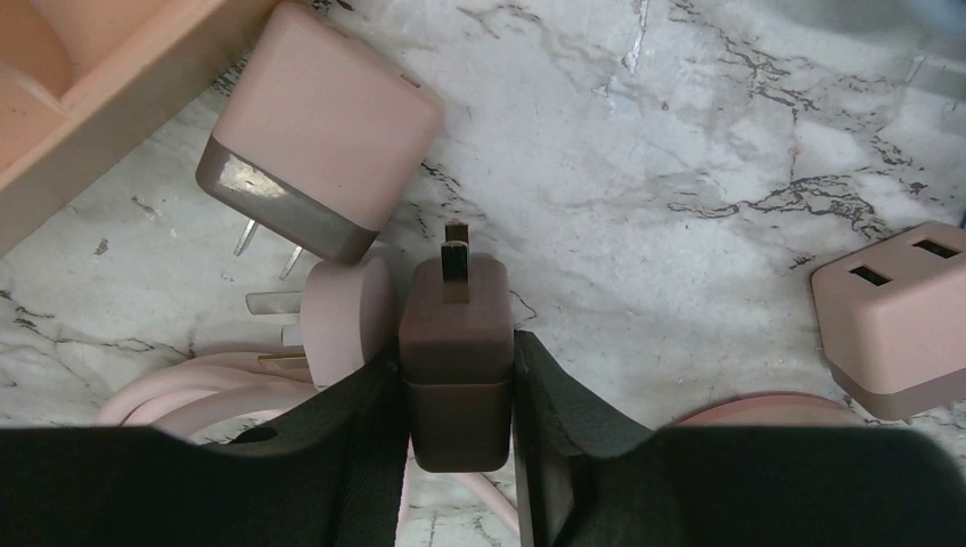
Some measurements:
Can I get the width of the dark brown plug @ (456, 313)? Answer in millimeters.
26 millimeters.
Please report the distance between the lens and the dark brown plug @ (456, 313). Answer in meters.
0.117 meters.
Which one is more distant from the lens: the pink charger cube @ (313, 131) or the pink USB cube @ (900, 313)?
The pink USB cube.
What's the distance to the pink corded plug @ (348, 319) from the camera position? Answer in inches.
4.6 inches.
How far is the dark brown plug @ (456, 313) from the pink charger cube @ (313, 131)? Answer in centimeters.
5.1 centimeters.
